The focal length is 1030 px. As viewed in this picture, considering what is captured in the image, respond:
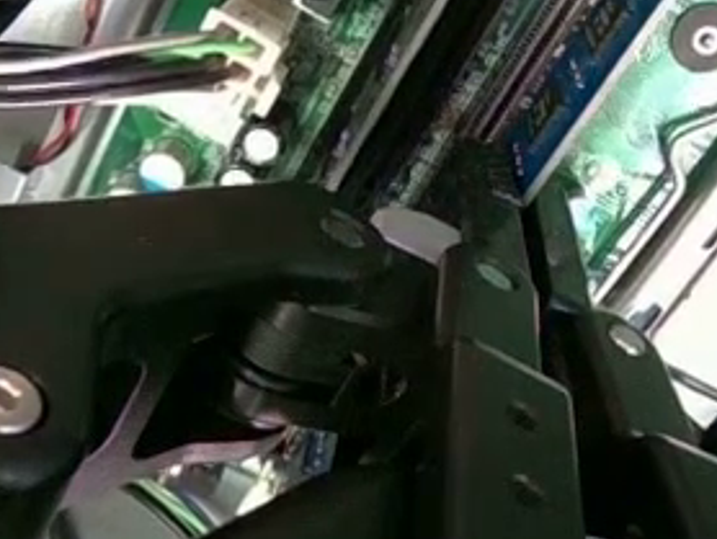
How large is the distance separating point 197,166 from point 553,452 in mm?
107

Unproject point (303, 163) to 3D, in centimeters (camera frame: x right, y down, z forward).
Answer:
(-0.9, -1.8, 17.7)

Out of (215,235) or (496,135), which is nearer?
(215,235)

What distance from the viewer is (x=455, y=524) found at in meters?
0.078

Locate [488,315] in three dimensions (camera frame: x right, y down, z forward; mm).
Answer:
(15, 5, 116)

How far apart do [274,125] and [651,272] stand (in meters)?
0.073

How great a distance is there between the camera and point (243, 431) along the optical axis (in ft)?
0.390

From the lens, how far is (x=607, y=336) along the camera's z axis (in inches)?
5.05

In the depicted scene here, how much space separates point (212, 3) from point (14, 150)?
56 millimetres

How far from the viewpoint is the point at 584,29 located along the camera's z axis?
0.545ft

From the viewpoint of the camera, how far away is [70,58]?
133 millimetres

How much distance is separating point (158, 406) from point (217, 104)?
59 millimetres

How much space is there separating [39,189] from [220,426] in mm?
101

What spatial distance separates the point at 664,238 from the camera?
182 mm

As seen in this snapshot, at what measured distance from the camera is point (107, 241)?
0.098 m

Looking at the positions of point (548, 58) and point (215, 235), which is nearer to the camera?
point (215, 235)

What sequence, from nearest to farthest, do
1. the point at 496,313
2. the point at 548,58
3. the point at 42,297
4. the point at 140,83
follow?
the point at 42,297
the point at 496,313
the point at 140,83
the point at 548,58

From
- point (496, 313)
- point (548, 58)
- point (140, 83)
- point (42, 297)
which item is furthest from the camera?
point (548, 58)

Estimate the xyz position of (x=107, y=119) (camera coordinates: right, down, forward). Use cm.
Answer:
(-4.6, -2.7, 19.0)

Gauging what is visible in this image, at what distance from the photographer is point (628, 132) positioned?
177 mm

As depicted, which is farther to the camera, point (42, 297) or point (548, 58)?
point (548, 58)

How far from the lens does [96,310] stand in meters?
0.089

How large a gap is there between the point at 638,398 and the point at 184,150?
0.316ft
